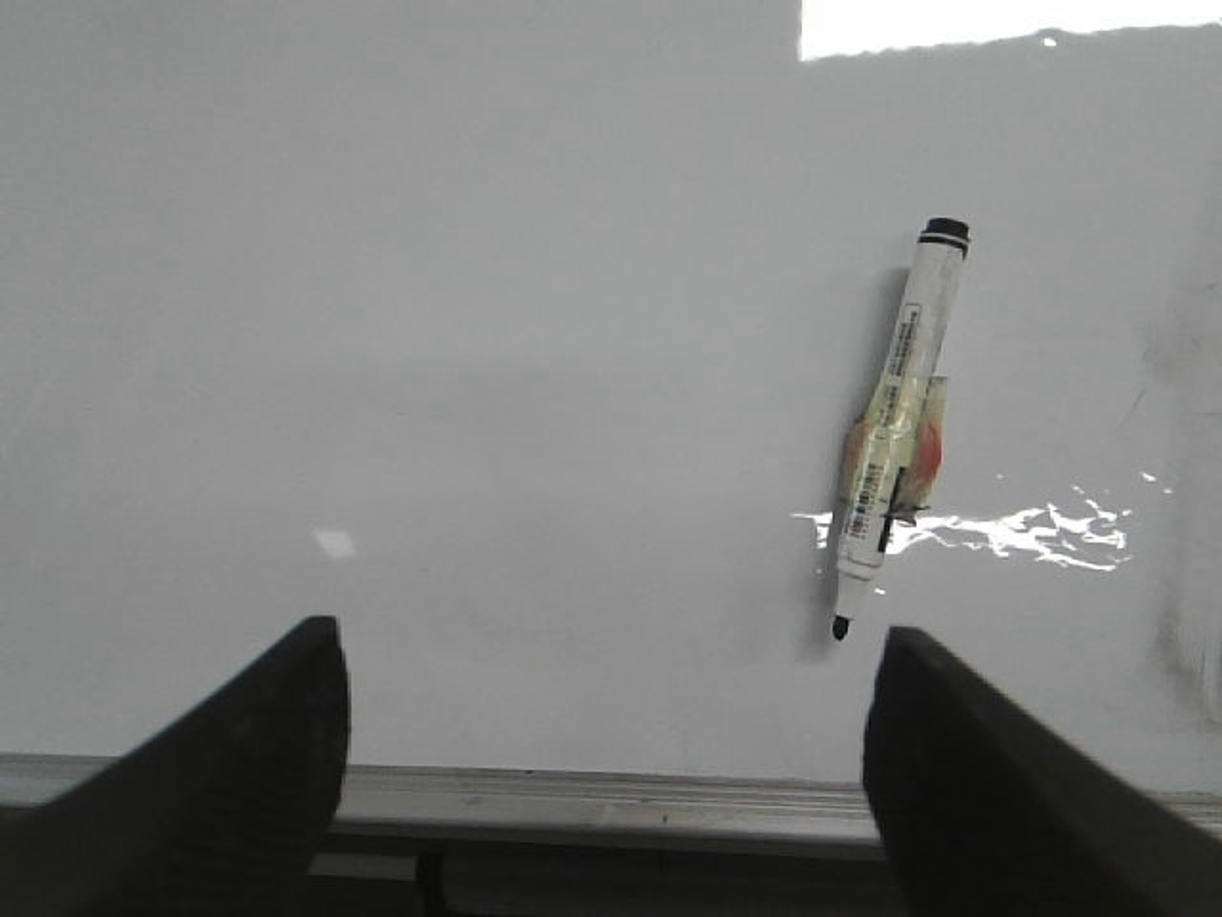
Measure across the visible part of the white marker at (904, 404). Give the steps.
Actual span ≈ 13.2 cm
Edges: (859, 610), (946, 219)
Span in the image = sqrt((946 - 859)^2 + (610 - 219)^2) = 401 px
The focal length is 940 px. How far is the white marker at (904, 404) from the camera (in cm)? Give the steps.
Distance from the camera = focal length * actual span / span in the image = 940 * 13.2 / 401 = 30.9 cm
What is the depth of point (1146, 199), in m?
0.316
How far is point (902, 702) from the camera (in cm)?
10.4
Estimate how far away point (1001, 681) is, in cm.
31.4
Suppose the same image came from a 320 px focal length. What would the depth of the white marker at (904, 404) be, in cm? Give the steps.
Distance from the camera = focal length * actual span / span in the image = 320 * 13.2 / 401 = 10.5 cm
